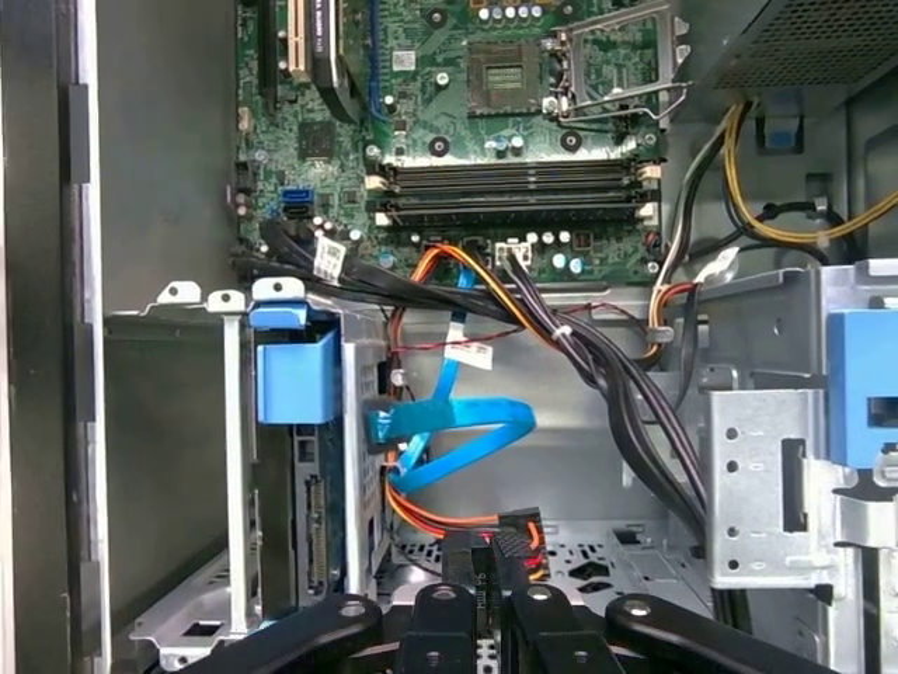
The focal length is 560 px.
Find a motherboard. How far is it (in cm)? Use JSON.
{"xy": [407, 125], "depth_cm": 32.1}
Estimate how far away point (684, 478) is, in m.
0.22
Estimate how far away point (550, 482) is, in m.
0.33
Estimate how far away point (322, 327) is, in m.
0.20
